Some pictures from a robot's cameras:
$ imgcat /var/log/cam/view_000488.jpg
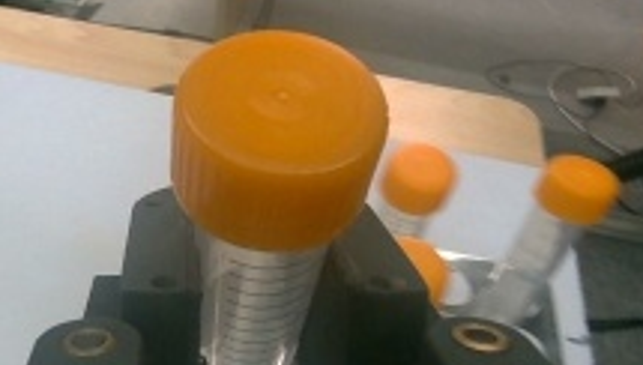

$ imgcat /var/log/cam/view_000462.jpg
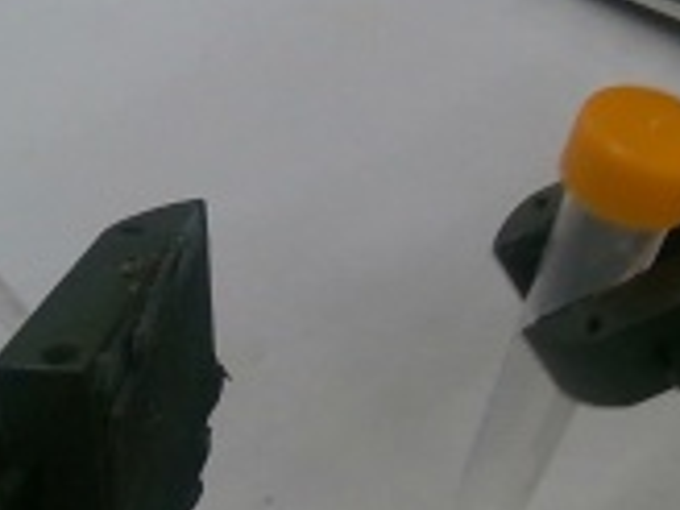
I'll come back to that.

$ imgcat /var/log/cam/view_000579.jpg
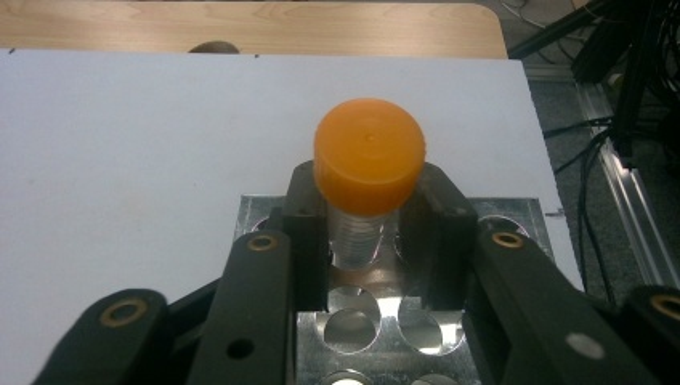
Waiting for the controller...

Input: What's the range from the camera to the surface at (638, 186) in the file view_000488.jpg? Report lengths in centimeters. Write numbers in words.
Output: One hundred sixty-two centimetres
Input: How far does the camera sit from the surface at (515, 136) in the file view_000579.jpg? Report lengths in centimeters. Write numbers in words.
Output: Twenty-two centimetres
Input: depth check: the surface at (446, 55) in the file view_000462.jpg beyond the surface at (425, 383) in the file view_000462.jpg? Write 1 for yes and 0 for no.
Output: 1
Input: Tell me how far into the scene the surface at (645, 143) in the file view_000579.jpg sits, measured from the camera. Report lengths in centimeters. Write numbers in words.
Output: One hundred seven centimetres
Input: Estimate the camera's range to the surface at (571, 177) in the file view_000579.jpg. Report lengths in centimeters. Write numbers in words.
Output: One hundred two centimetres
